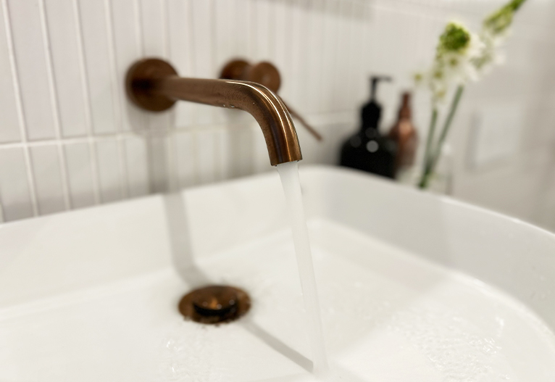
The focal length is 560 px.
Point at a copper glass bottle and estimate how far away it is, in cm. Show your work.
Location: (404, 135)
Endpoints: (403, 169), (405, 92)
Size in pixels = √((405 − 403)² + (169 − 92)²) = 77 px
Physical size ≈ 11.9 cm
Distance from the camera = focal length × physical size ÷ size in pixels = 560 × 11.9 ÷ 77 = 86.5 cm
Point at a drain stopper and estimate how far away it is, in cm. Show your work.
Location: (214, 304)
Endpoints: (179, 306), (250, 301)
Size in pixels = √((250 − 179)² + (306 − 301)²) = 71 px
Physical size ≈ 7.5 cm
Distance from the camera = focal length × physical size ÷ size in pixels = 560 × 7.5 ÷ 71 = 59.2 cm
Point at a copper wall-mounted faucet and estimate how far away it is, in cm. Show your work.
Location: (218, 93)
Endpoints: (128, 69), (296, 133)
Size in pixels = √((296 − 128)² + (133 − 69)²) = 180 px
Physical size ≈ 17.0 cm
Distance from the camera = focal length × physical size ÷ size in pixels = 560 × 17.0 ÷ 180 = 52.9 cm
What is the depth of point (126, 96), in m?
0.634
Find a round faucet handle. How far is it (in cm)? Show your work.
Location: (264, 80)
Endpoints: (233, 59), (322, 138)
Size in pixels = √((322 − 233)² + (138 − 59)²) = 119 px
Physical size ≈ 14.1 cm
Distance from the camera = focal length × physical size ÷ size in pixels = 560 × 14.1 ÷ 119 = 66.4 cm
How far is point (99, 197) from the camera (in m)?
0.638
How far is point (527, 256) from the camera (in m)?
0.603
